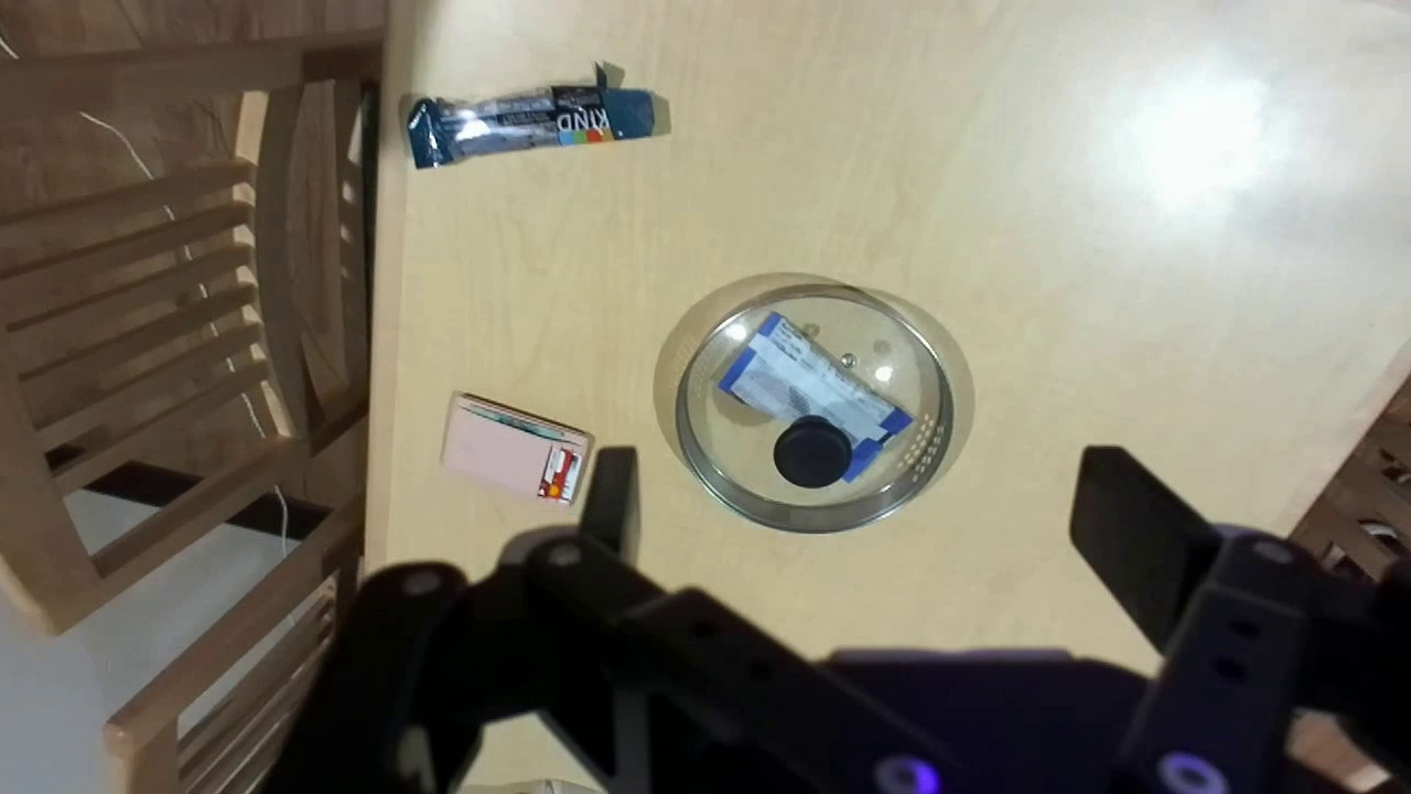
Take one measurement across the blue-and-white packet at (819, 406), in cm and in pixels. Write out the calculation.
Real size ≈ 13.5 cm
Opposite edges: (743, 346), (877, 452)
Apparent size = √((877 - 743)² + (452 - 346)²) = 171 px
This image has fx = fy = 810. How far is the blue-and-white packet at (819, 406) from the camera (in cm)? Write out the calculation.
Distance from the camera = focal length · real size / apparent size = 810 · 13.5 / 171 = 63.9 cm
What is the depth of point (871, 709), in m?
0.077
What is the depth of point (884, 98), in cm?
52.3
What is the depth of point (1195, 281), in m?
0.554
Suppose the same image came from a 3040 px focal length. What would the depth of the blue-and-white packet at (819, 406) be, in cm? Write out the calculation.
Distance from the camera = focal length · real size / apparent size = 3040 · 13.5 / 171 = 240.0 cm
